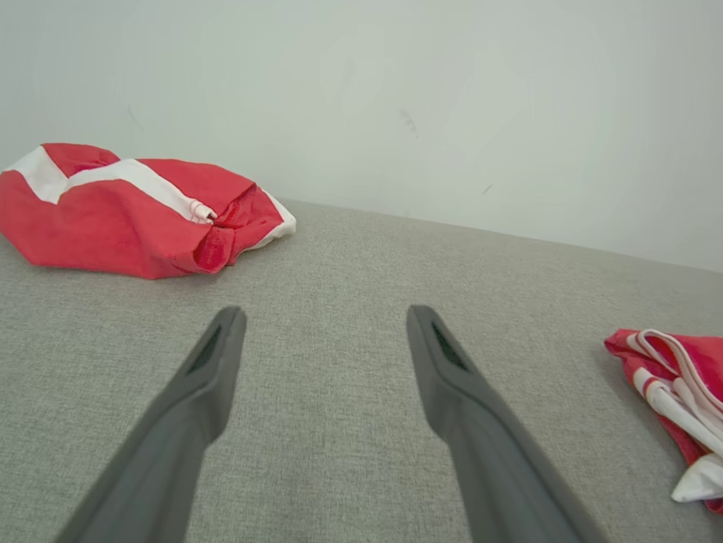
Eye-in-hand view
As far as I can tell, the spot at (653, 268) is 476 millimetres from the camera.
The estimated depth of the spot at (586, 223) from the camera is 755 millimetres.
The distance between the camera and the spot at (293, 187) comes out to 657 millimetres.
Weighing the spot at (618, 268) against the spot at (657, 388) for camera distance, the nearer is the spot at (657, 388).
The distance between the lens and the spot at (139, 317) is 238 millimetres.
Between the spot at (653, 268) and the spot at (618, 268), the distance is 62 millimetres.
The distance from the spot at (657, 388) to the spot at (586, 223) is 566 millimetres.
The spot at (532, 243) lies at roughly 451 millimetres from the camera.
